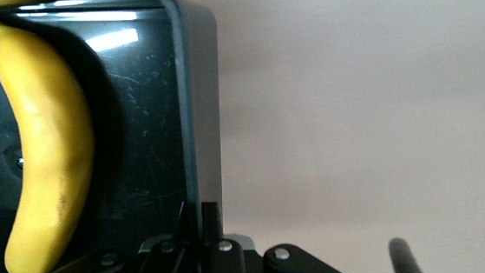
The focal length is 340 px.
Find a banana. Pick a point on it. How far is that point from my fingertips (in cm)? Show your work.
Where the fingertips would meet: at (202, 219), depth ≈ 16.4 cm
Banana: at (44, 148), depth ≈ 18.1 cm
Forward = object depth - fingertip depth = 18.1 - 16.4 = 1.7 cm
Right of the fingertips ≈ -8.7 cm
Down from the fingertips ≈ -3.2 cm
Straight-line distance = √(forward² + right² + down²) = √(1.7² + (-8.7)² + (-3.2)²) = 9.4 cm
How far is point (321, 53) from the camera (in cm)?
29.3
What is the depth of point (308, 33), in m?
0.288
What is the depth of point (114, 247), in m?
0.241
